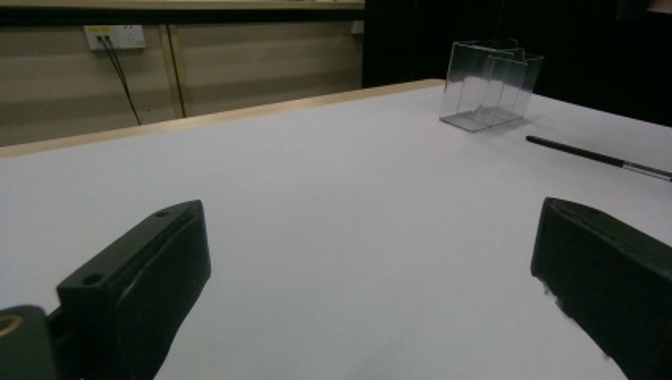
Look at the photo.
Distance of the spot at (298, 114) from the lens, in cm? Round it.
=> 47 centimeters
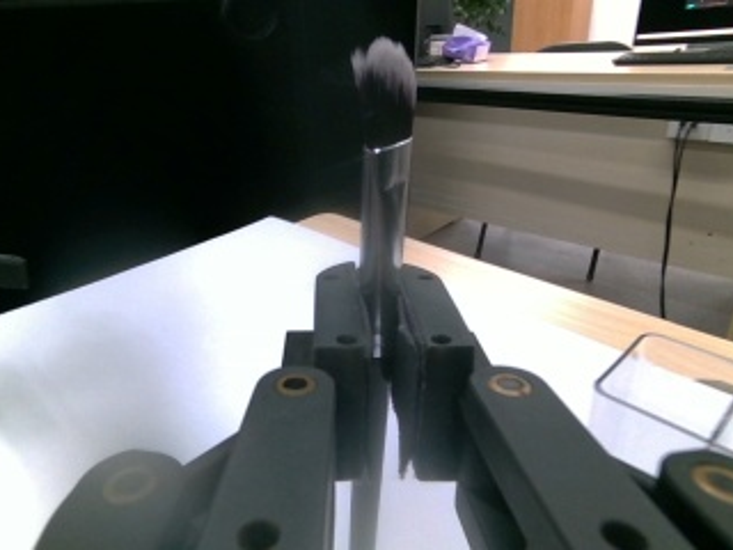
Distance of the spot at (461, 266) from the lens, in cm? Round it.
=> 59 centimeters
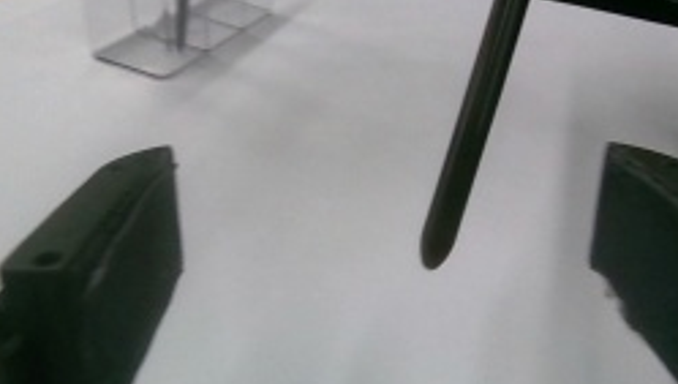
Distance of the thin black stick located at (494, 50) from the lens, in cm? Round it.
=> 12 centimeters
